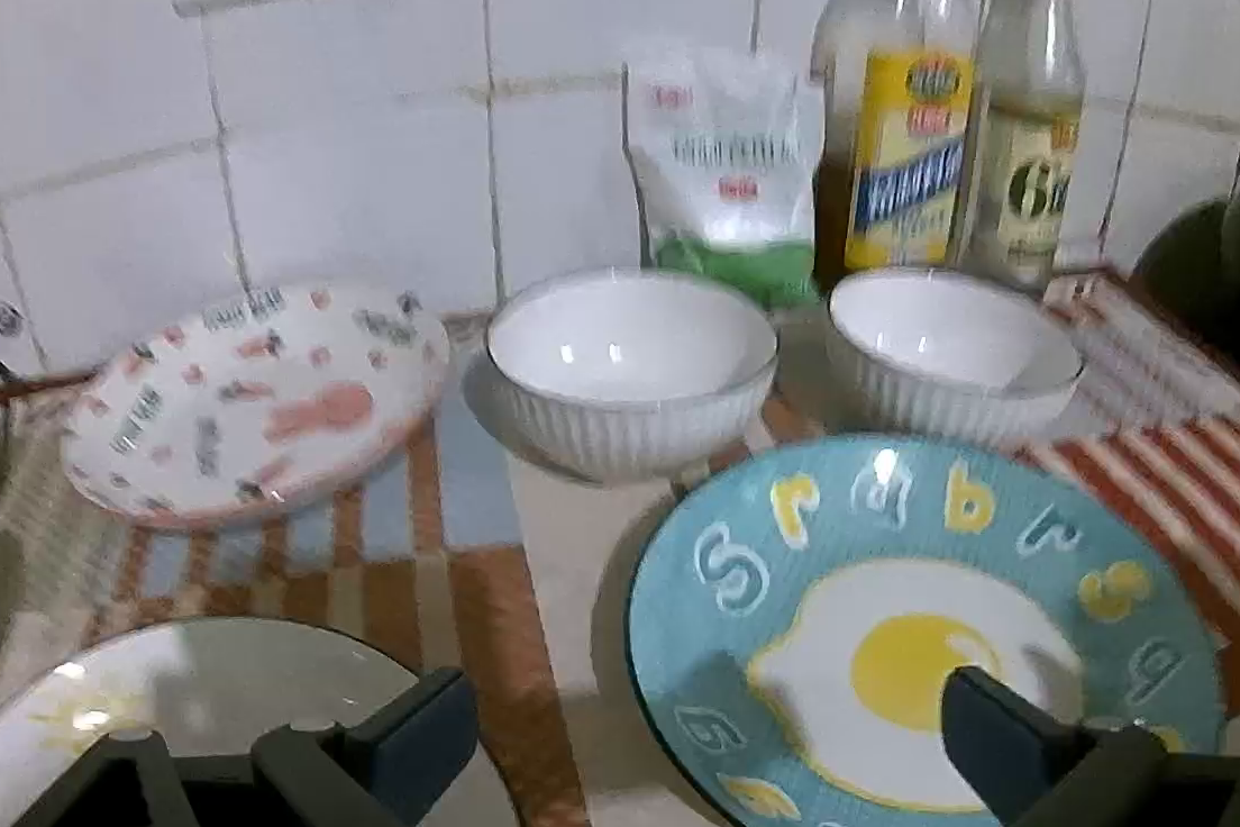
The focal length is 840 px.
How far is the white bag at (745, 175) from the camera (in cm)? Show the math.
Physical span ≈ 10.1 cm
Edges: (633, 169), (811, 180)
Span in pixels = √((811 - 633)² + (180 - 169)²) = 178 px
Depth = focal length · physical span / span in pixels = 840 · 10.1 / 178 = 47.7 cm
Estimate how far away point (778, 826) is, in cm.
20.9
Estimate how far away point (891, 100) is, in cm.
41.0
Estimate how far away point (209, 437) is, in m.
0.36
